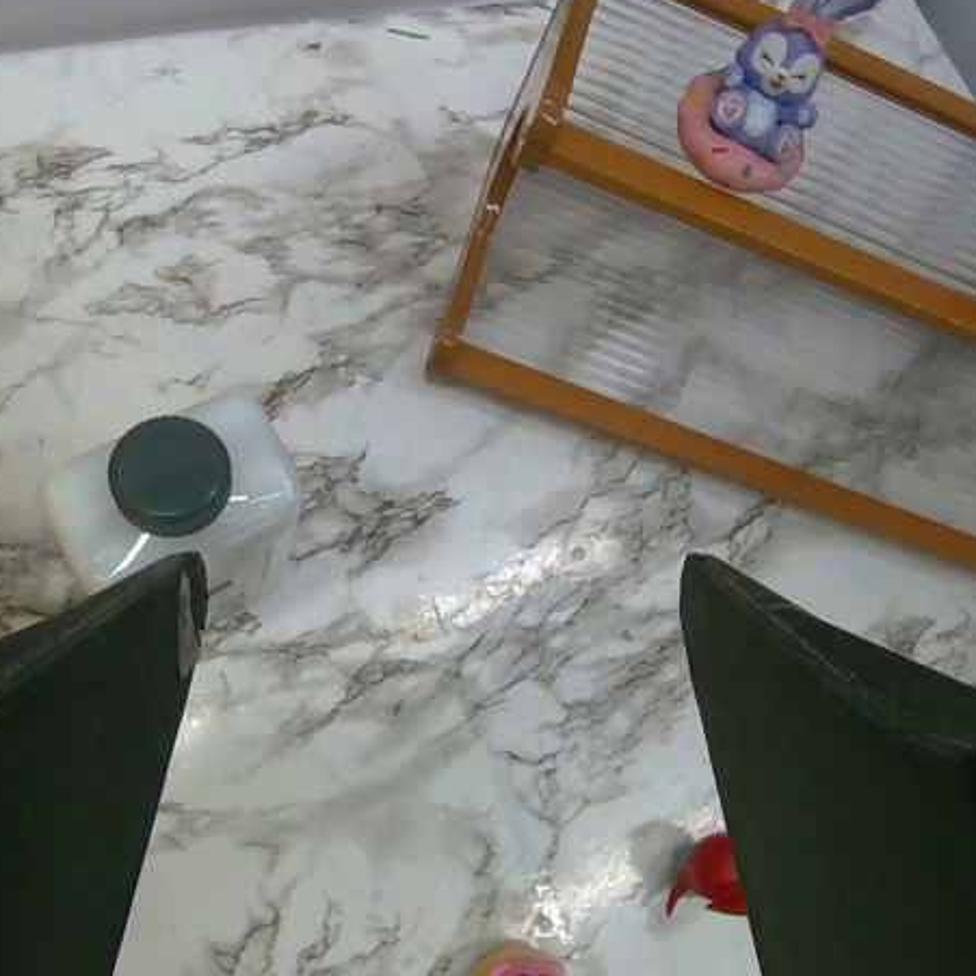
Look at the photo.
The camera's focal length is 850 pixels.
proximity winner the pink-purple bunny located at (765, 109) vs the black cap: black cap
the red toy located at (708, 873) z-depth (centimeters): 39.5
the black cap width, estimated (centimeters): 3.5
